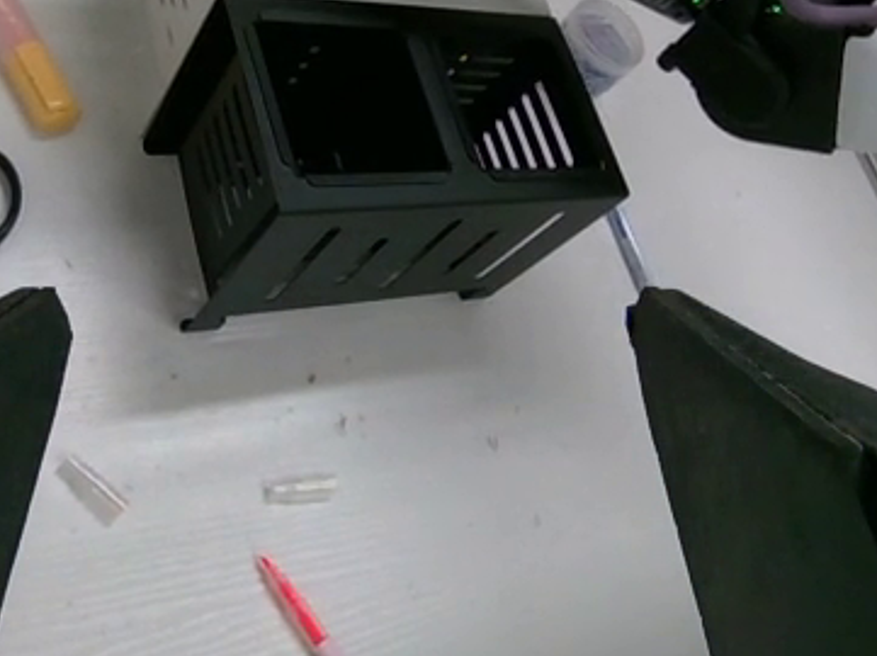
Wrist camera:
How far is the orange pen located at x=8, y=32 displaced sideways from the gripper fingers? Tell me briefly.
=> About 18.2 centimetres to the left, I think.
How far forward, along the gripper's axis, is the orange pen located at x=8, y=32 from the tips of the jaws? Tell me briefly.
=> Approximately 28.5 centimetres.
